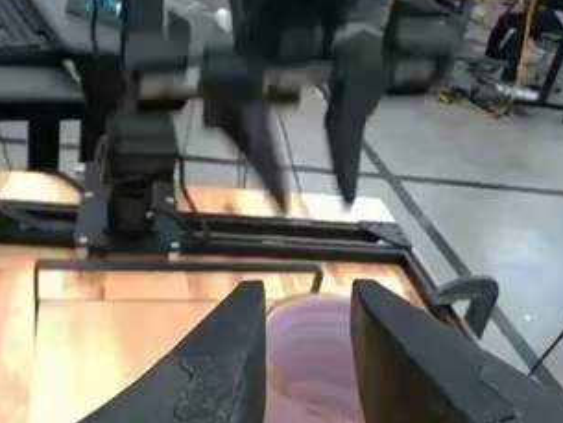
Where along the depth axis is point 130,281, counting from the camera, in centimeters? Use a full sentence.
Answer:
Along the camera's viewing axis, point 130,281 is 67.2 cm out.
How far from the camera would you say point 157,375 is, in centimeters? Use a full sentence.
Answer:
The camera sees point 157,375 at a depth of 6.8 cm.
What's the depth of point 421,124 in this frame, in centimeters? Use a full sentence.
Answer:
The camera is separated from point 421,124 by 407.4 cm.
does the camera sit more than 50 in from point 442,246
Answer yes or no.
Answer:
Yes
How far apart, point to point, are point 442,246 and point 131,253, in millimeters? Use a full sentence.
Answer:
The direct distance between point 442,246 and point 131,253 works out to 2185 mm.
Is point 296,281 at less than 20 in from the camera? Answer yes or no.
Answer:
No
